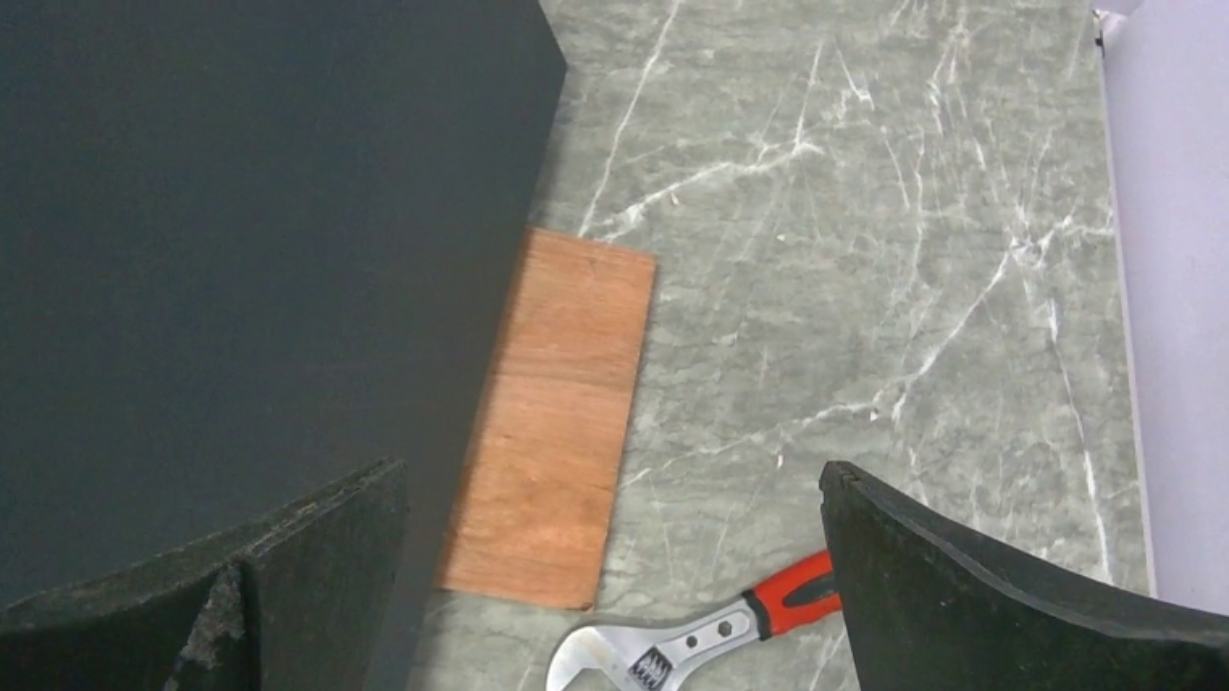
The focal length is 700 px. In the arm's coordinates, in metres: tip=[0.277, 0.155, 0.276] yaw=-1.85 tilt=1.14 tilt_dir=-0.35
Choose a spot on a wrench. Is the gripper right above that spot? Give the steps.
Wrench: at (646, 657)
Where the gripper would land: (568, 535)
Error right in the image ≈ 0.045 m
Error up in the image ≈ -0.066 m
Image right, in the arm's axes = (cos(yaw), sin(yaw)) = (cos(-1.85), sin(-1.85)) = (-0.276, -0.961)
Image up, in the arm's axes = (-sin(yaw), cos(yaw)) = (0.961, -0.276)
Move = error right * image right + error up * image up = 0.045 * (-0.276, -0.961) + (-0.066) * (0.961, -0.276) = (-0.076, -0.025) m
Goal = tip + move = (0.277, 0.155) + (-0.076, -0.025) = (0.201, 0.130) m
Length of the move = sqrt((-0.076)^2 + (-0.025)^2) = 0.080 m
Lined up (within 0.02 m)? 0.080 >= 0.02, so no
